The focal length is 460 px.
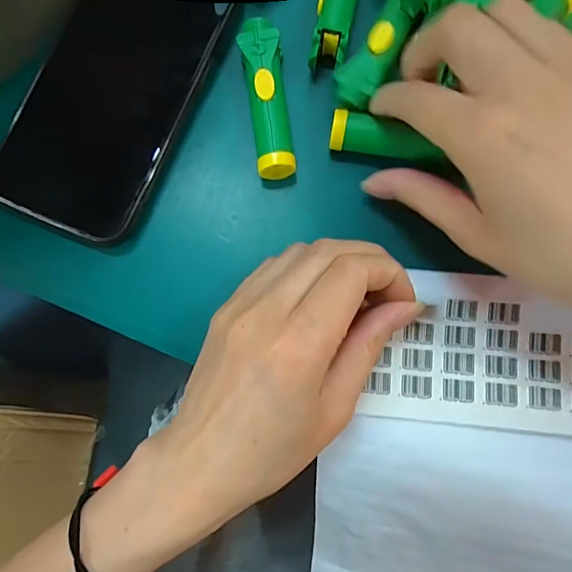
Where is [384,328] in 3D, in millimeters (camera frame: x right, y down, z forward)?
(44, 19, 206)

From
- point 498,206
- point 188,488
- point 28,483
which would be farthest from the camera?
point 28,483

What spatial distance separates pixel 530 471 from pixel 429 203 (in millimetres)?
135

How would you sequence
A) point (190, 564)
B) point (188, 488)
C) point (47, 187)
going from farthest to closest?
1. point (190, 564)
2. point (47, 187)
3. point (188, 488)

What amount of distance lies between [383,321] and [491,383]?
0.065 metres

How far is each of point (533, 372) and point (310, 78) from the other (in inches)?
7.57

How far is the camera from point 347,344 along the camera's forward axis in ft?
0.659

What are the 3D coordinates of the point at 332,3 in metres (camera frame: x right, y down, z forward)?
(0.024, -0.148, 0.239)

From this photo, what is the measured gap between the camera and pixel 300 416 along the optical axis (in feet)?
0.580

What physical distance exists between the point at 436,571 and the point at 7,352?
3.567ft

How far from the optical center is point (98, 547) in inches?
7.72

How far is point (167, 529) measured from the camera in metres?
0.189

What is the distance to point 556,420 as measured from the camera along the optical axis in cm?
21.5

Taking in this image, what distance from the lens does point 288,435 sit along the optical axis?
179mm

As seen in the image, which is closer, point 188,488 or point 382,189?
point 188,488

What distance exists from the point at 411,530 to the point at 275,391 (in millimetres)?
131

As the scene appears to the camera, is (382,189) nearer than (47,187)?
Yes

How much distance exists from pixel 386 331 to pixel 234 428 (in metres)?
0.079

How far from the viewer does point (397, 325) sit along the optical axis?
0.208 m

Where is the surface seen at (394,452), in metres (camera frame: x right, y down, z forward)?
(0.052, 0.081, 0.221)

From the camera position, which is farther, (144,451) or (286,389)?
(144,451)

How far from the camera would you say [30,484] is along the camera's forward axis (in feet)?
1.532

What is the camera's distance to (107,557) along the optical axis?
194 millimetres
